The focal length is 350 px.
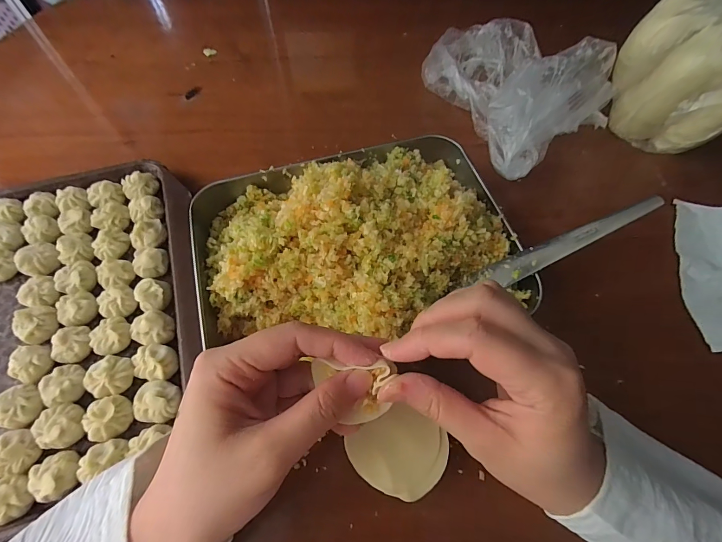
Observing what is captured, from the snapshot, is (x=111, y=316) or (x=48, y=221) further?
(x=48, y=221)

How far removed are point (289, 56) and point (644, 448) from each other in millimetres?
571

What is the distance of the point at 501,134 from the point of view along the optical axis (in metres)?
0.346

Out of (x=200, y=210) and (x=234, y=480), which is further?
(x=200, y=210)

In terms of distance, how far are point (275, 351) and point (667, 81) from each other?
448mm

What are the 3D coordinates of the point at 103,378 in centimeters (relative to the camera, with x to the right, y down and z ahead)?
(-19.1, 7.9, 26.2)

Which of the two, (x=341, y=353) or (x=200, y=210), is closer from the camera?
(x=341, y=353)

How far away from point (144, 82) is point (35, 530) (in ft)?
1.565

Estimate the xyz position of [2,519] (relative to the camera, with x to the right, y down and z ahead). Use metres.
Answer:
(-0.229, 0.158, 0.226)

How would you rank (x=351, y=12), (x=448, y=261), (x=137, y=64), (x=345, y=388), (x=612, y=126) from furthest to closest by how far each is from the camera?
(x=351, y=12)
(x=137, y=64)
(x=612, y=126)
(x=448, y=261)
(x=345, y=388)

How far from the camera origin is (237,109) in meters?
0.435

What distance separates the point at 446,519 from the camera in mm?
242

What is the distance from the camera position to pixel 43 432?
24.6 centimetres

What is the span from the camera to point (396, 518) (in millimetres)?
241

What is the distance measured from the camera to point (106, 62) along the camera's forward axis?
47.8cm

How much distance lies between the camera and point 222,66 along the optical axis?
476 millimetres

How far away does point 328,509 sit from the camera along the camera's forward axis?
0.804 ft

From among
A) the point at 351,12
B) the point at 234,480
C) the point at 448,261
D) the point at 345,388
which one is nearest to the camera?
the point at 234,480

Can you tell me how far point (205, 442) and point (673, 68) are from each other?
500 millimetres

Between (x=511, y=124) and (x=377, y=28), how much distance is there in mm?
315

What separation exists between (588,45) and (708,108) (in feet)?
0.430

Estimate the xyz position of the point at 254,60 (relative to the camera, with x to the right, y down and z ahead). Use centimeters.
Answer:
(-14.7, -28.9, 48.7)

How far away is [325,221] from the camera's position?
0.260 metres
